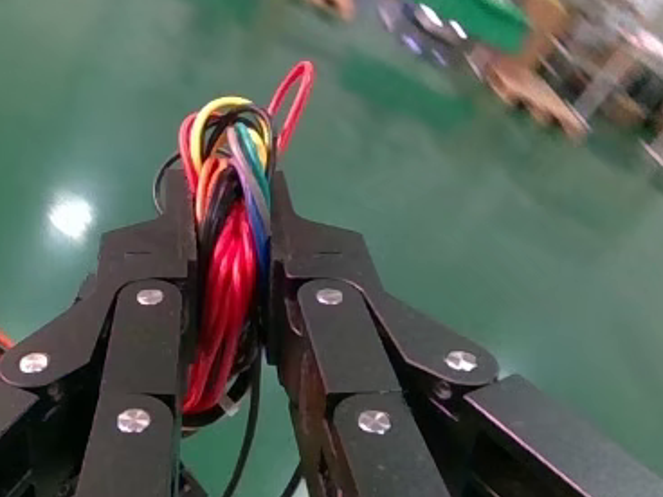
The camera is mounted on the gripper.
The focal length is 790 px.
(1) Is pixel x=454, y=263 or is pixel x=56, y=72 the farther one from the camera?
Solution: Pixel x=454, y=263.
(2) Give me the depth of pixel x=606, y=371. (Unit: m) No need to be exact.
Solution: 3.1 m.
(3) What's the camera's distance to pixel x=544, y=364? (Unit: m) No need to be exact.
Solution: 2.9 m.
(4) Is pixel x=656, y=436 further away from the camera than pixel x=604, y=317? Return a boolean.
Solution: False
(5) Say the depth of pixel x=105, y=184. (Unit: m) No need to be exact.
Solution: 2.3 m.
